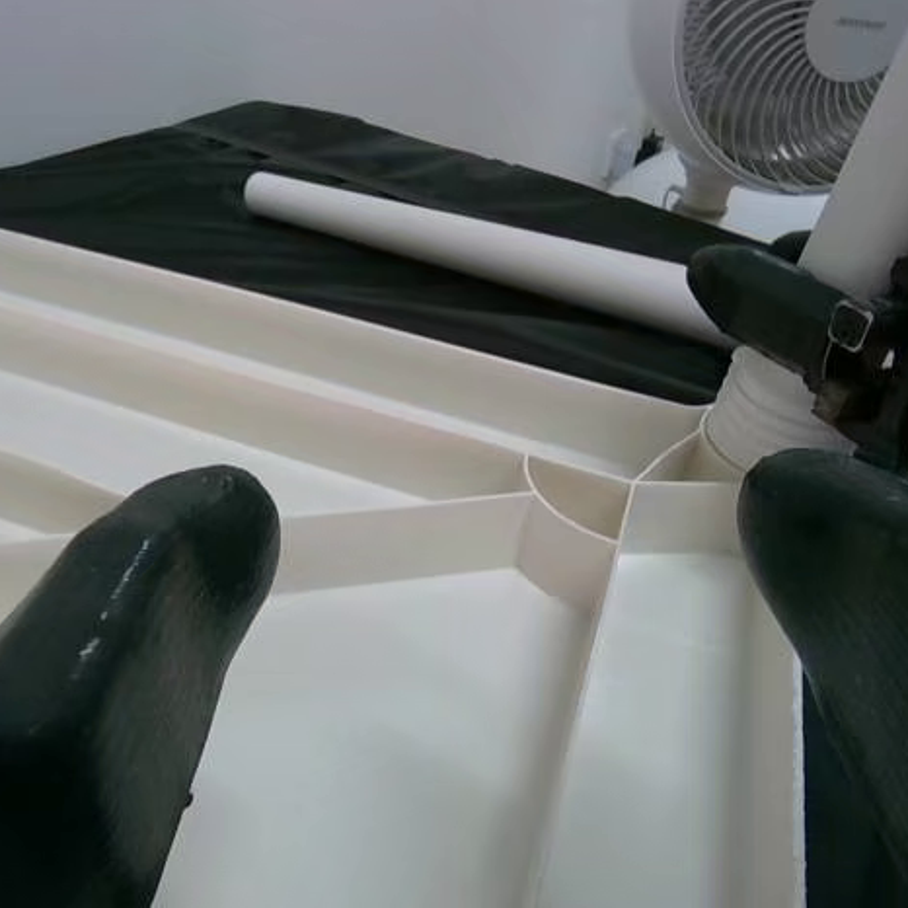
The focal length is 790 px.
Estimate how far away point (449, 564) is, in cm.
24.4
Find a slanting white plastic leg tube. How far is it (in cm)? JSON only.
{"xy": [899, 166], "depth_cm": 21.6}
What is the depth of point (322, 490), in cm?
27.4
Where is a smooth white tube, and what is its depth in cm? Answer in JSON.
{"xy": [643, 289], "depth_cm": 38.8}
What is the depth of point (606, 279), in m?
0.39
